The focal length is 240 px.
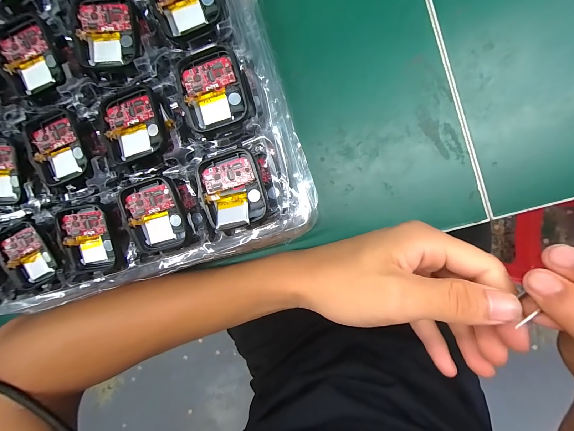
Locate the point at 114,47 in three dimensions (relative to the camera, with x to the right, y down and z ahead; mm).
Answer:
(-106, -104, 150)

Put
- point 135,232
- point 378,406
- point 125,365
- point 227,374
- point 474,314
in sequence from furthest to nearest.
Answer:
point 227,374, point 378,406, point 125,365, point 135,232, point 474,314

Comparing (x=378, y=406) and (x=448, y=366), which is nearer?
(x=448, y=366)

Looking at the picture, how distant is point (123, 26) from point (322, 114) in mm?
147

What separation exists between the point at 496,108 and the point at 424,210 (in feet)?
0.315

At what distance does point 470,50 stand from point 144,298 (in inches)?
12.07

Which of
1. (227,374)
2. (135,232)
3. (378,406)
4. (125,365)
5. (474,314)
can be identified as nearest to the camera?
(474,314)

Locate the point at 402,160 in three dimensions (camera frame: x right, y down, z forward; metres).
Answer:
(0.096, -0.046, 0.202)

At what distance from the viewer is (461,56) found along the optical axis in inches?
7.65

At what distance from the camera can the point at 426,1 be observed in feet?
0.641

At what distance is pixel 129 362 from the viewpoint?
0.615ft

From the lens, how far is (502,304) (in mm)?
123

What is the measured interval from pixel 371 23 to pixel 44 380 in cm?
36.6

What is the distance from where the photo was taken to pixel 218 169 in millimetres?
143

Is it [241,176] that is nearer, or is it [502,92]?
[241,176]

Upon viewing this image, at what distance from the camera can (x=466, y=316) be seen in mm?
123

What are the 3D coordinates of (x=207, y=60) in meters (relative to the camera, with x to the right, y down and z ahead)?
(-0.046, -0.090, 0.142)

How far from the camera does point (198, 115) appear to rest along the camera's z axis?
0.148 m

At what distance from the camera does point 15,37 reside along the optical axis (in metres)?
0.152

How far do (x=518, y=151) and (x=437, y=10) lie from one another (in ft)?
0.425

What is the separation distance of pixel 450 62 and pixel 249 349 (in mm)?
468

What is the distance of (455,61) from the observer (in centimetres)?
19.5
